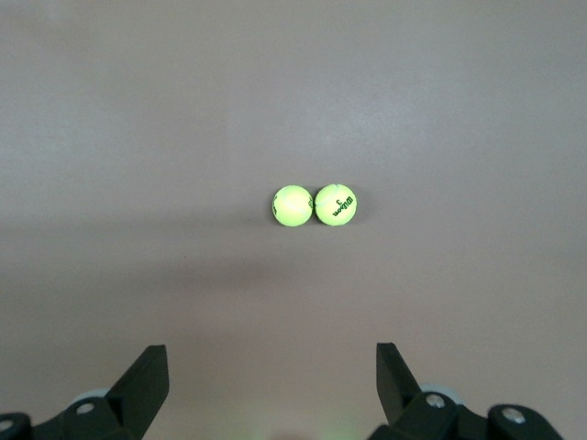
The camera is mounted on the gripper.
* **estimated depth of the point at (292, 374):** 678 mm
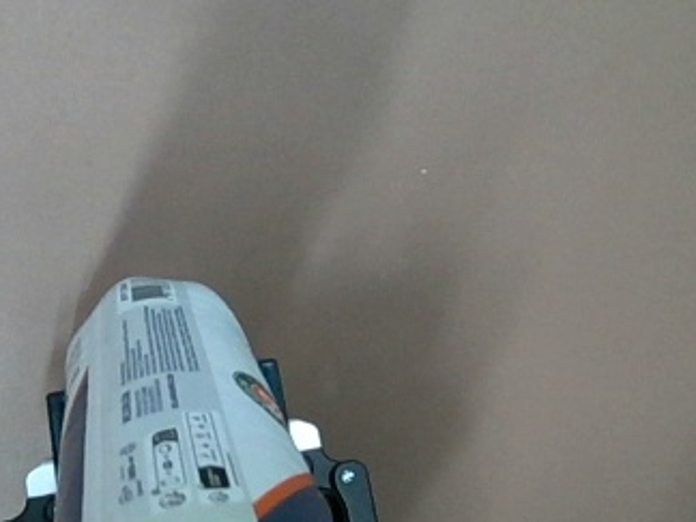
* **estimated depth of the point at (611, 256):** 414 mm
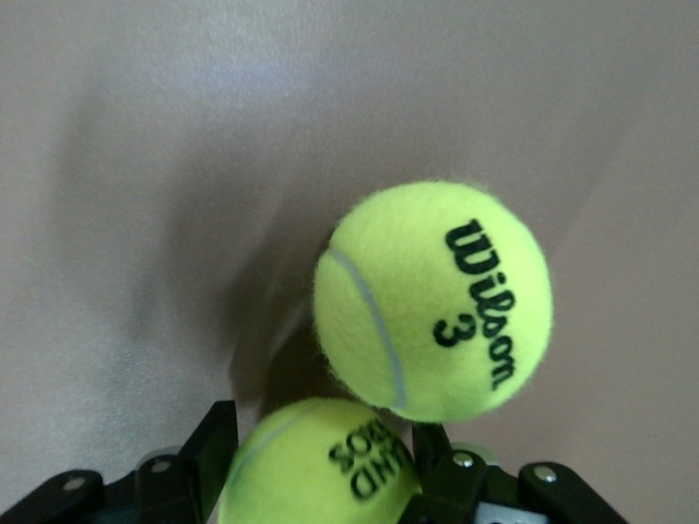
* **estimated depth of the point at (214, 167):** 135 mm
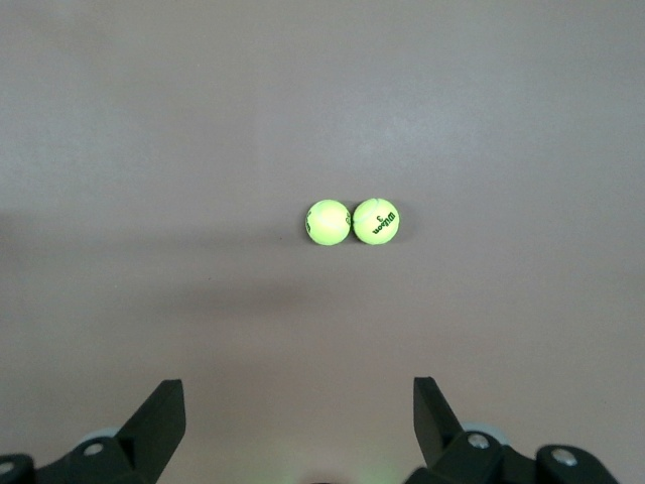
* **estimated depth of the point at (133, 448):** 114 mm
